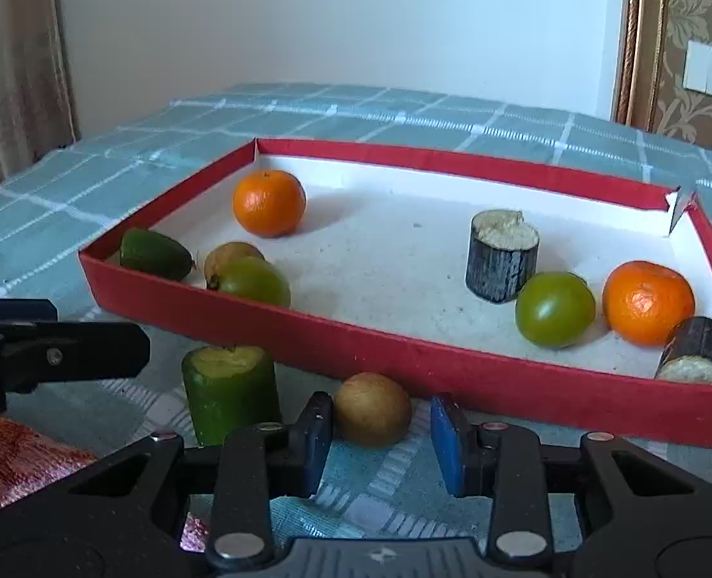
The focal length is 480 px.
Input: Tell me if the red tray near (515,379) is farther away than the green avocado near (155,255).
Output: no
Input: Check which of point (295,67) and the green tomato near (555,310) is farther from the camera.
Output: point (295,67)
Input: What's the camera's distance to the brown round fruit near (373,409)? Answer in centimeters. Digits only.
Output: 15.0
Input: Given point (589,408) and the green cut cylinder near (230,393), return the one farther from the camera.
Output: point (589,408)
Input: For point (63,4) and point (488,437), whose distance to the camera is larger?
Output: point (63,4)
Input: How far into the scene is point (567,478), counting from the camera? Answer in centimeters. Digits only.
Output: 8.3
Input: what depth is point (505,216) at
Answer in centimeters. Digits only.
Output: 23.1
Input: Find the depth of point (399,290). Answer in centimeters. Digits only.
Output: 23.8
